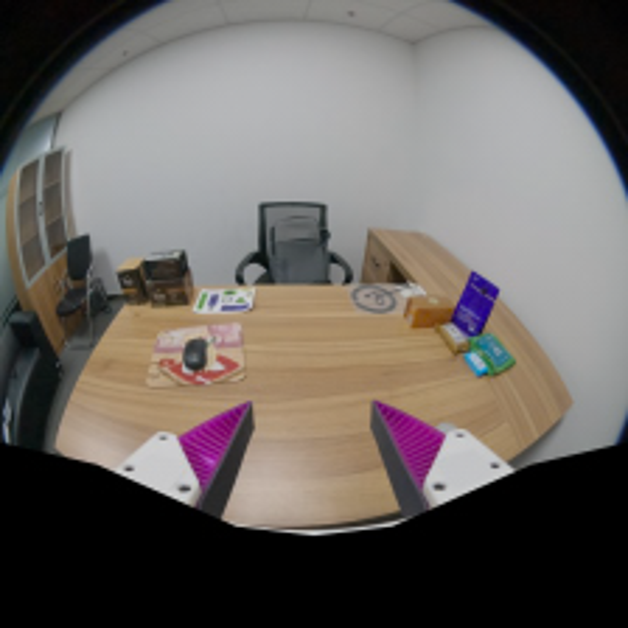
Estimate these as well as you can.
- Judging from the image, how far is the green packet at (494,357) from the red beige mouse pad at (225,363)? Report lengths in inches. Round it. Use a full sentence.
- Between the green packet at (494,357) and the red beige mouse pad at (225,363), the distance is 30 inches.
